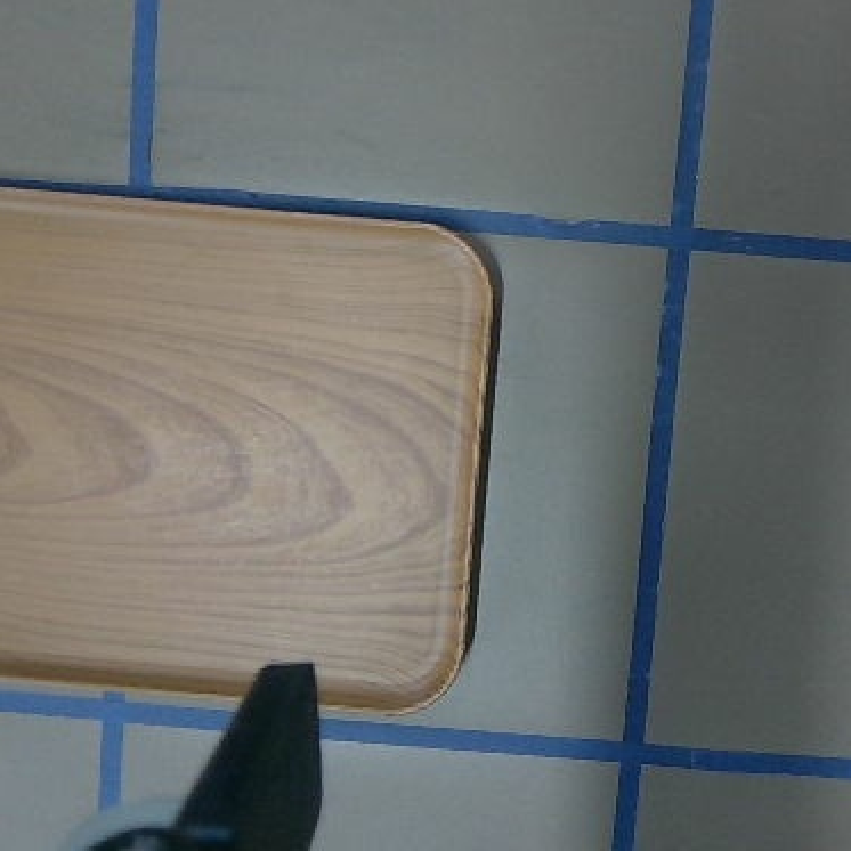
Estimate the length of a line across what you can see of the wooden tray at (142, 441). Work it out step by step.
Physical span ≈ 22.5 cm
Edge pixels: (117, 686), (160, 204)
Span in pixels = √((160 − 117)² + (686 − 204)²) = 484 px
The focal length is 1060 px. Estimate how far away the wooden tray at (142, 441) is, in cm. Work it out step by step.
Distance = focal length × physical span ÷ span in pixels = 1060 × 22.5 ÷ 484 = 49.3 cm
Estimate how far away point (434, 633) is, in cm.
48.8
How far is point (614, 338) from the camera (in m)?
0.481
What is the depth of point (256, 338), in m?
0.480
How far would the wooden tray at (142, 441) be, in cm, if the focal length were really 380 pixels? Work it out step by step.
Distance = focal length × physical span ÷ span in pixels = 380 × 22.5 ÷ 484 = 17.7 cm
